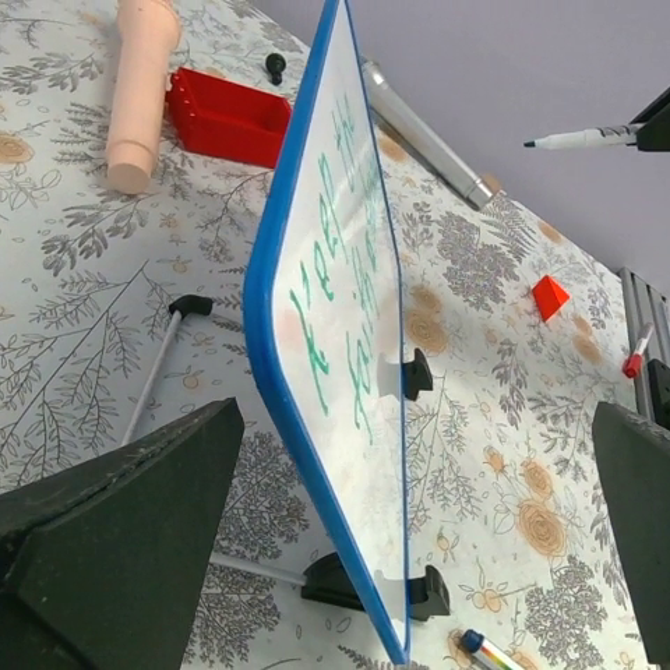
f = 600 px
### What's the horizontal offset of the marker at pixel x=613, y=136 from the tool tip in this view? No need to be exact.
right by 112 mm

### Align with the whiteboard at pixel x=321, y=313: left or right?
left

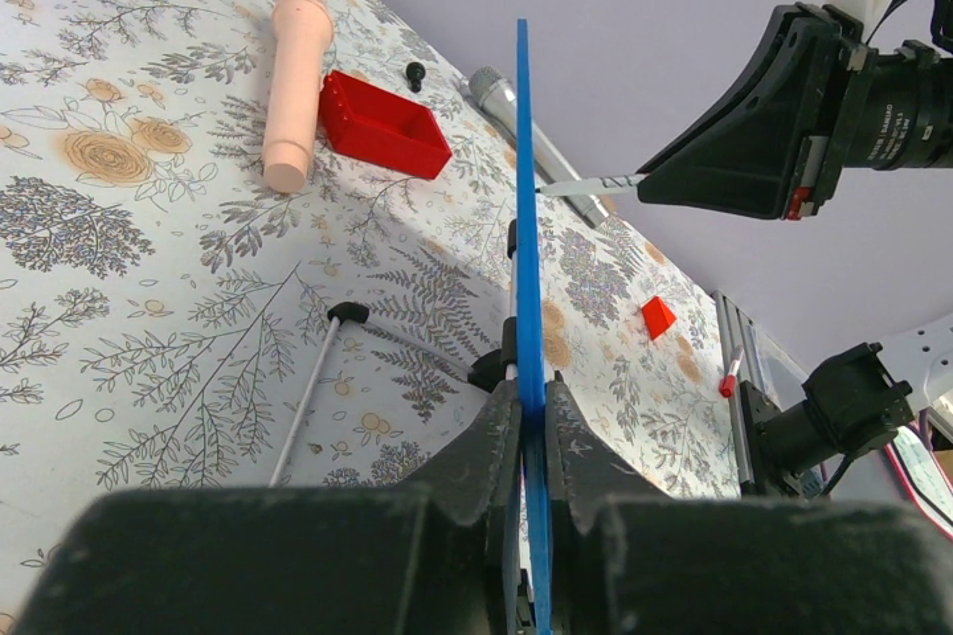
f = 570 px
### What's the horizontal offset of the peach cylinder from the tool tip in this view? No need to be exact.
left by 184 mm

